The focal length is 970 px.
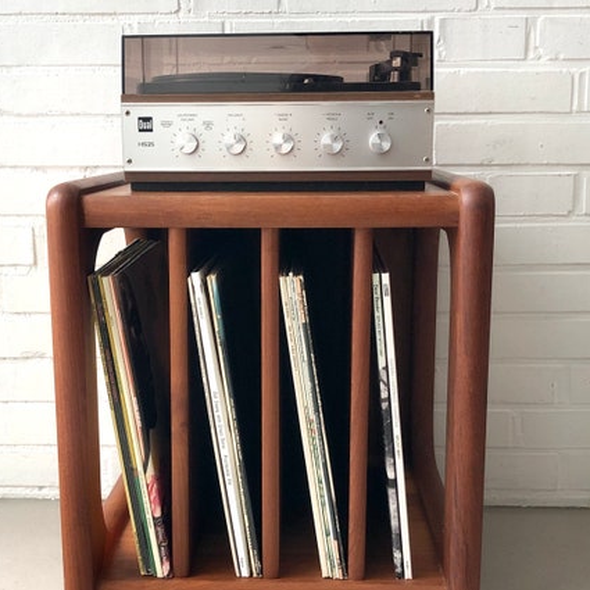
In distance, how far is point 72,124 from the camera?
1.49 metres

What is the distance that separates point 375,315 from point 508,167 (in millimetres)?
561

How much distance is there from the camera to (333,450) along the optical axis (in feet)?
4.49

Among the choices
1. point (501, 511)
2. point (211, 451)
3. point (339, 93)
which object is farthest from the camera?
point (501, 511)

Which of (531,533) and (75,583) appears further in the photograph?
(531,533)

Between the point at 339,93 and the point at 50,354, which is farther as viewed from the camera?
the point at 50,354

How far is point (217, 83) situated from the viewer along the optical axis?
106 cm

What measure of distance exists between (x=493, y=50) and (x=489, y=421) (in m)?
0.57

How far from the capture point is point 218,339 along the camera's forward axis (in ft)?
3.40

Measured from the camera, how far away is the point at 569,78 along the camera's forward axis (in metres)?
1.47

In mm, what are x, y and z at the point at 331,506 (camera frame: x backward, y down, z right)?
(-1084, 238, 41)

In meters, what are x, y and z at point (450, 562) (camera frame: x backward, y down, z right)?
(-1.05, 0.29, 0.17)

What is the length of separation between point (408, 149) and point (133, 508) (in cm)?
50

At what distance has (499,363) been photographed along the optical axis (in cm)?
154

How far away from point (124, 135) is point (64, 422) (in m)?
0.32

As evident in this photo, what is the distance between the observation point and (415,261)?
1429mm

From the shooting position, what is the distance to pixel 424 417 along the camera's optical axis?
4.65 feet

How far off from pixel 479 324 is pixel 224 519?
464 millimetres

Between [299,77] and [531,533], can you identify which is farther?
[531,533]

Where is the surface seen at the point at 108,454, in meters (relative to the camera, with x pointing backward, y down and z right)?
(-1.58, 0.26, -0.31)

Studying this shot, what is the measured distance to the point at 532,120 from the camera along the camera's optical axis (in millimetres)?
1481

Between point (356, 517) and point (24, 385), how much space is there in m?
0.71

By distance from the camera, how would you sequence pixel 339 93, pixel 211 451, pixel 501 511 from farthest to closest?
1. pixel 501 511
2. pixel 211 451
3. pixel 339 93
